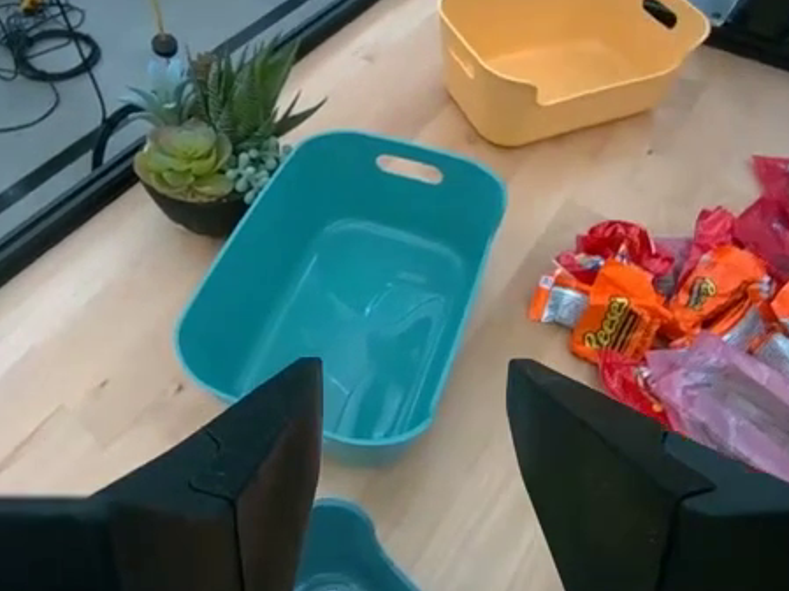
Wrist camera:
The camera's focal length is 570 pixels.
Planning a pinch grasp on the orange wrapper @ <624, 315>: how wide is it?
A. 112 mm B. 71 mm C. 44 mm
C. 44 mm
Range to the blue bin @ <340, 284>?
A. 409 mm B. 659 mm
A. 409 mm
Give me the depth of the orange wrapper @ <624, 315>.
A. 1424 mm B. 356 mm C. 712 mm D. 178 mm
B. 356 mm
